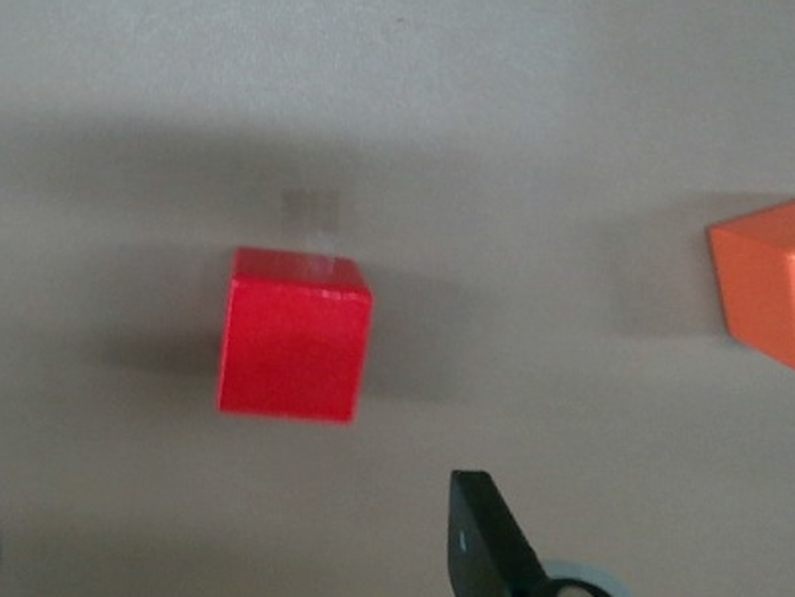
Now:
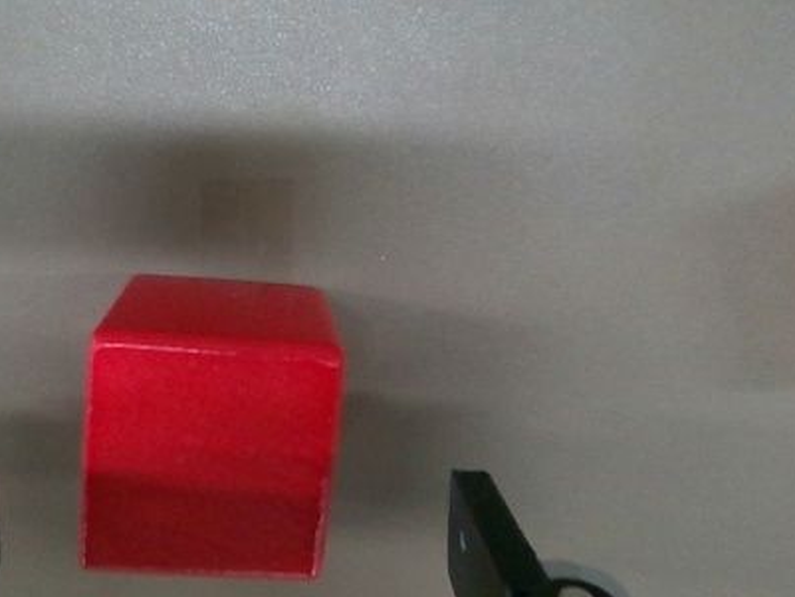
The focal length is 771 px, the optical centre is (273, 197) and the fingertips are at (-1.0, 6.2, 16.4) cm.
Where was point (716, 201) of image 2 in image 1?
[605, 215]
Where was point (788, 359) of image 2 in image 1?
[647, 318]
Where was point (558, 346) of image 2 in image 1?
[500, 301]
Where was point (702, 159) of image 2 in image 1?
[597, 188]
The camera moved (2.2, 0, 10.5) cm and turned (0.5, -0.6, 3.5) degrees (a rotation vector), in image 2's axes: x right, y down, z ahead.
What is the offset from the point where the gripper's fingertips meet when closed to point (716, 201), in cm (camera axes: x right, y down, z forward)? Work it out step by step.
Match in image 1: (605, 215)
Lens distortion: small
Corrected for the turn = (605, 215) rotated by (-0.5, 0.6, -3.5) degrees = (615, 201)
Parallax in x = 615 - 716 = -101 px
Pixels from centre = 615 - 273 = 342 px
Depth = (focal length × move right - pixels from centre × move ahead) / parallax = (771 × 2.2 - 342 × 10.5) / (-101) = (1696.2 - 3591) / (-101) = -1894.8 / (-101) = 18.8 cm
Right of the camera = (x - centre x) × depth / focal length = (716 - 273) × 18.8 / 771 = 10.8 cm
Down from the camera = (y - centre y) × depth / focal length = (201 - 197) × 18.8 / 771 = 0.1 cm
Offset = (right, down, depth) - fingertips = (10.8, 0.1, 18.8) - (-1.0, 6.2, 16.4) = (11.8, -6.1, 2.4) cm
Between the fingers? no
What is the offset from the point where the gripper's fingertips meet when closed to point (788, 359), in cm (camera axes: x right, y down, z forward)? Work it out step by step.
Match in image 1: (647, 318)
Lens distortion: small
Corrected for the turn = (647, 318) rotated by (-0.5, 0.6, -3.5) degrees = (664, 302)
Parallax in x = 664 - 788 = -124 px
Pixels from centre = 664 - 273 = 391 px
Depth = (focal length × move right - pixels from centre × move ahead) / parallax = (771 × 2.2 - 391 × 10.5) / (-124) = (1696.2 - 4105.5) / (-124) = -2409.3 / (-124) = 19.4 cm
Right of the camera ≈ 13.1 cm
Down from the camera ≈ 4.2 cm
Offset = (right, down, depth) - fingertips = (13.1, 4.2, 19.4) - (-1.0, 6.2, 16.4) = (14.1, -2.0, 3.0) cm
Between the fingers? no
